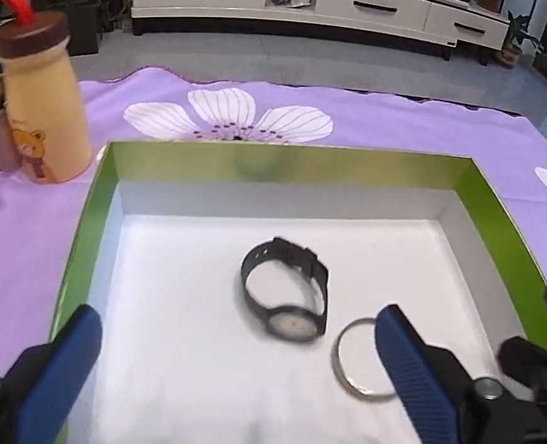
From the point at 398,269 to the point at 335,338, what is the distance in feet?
0.271

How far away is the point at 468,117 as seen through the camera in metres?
0.495

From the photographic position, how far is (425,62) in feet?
5.993

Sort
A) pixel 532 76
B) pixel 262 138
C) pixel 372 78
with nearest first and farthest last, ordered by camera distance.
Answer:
pixel 262 138
pixel 372 78
pixel 532 76

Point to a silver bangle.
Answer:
[360, 357]

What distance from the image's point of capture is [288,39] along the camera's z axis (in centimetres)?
171.3

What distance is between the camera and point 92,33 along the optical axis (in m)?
1.354

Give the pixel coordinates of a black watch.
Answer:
[288,298]

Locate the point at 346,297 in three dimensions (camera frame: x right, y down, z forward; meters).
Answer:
(0.052, 0.053, 0.266)

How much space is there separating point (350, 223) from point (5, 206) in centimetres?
29.1

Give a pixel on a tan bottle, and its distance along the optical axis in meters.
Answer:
[43,98], 0.248 meters

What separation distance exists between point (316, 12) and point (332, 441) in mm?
1807

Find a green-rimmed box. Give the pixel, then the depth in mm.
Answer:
(288,162), 265 mm

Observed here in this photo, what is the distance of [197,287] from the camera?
10.02 inches

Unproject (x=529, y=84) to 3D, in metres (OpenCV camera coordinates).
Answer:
(1.705, -0.862, 2.025)

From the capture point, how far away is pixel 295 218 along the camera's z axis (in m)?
0.307

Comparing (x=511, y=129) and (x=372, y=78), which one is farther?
(x=372, y=78)

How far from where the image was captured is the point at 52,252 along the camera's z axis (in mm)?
253

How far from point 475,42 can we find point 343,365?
88.08 inches

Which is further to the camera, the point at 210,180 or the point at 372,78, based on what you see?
the point at 372,78

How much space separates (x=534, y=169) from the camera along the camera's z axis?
43.3 centimetres
